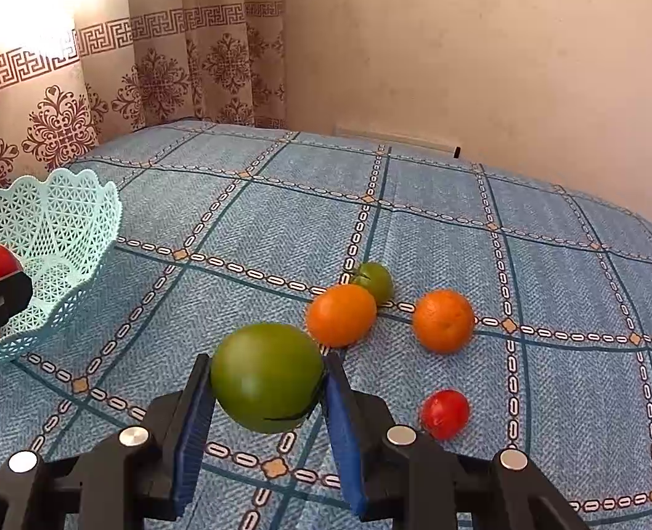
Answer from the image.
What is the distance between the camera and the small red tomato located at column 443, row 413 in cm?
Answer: 18.0
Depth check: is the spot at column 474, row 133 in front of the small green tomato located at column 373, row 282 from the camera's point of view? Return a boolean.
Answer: false
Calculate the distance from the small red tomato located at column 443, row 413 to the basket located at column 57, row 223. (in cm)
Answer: 33.4
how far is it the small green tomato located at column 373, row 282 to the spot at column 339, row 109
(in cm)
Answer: 105.0
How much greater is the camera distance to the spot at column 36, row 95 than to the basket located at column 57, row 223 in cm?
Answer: 7.5
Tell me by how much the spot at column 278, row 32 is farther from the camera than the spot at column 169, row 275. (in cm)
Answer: 72.9
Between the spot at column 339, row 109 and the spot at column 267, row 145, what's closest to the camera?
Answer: spot at column 267, row 145
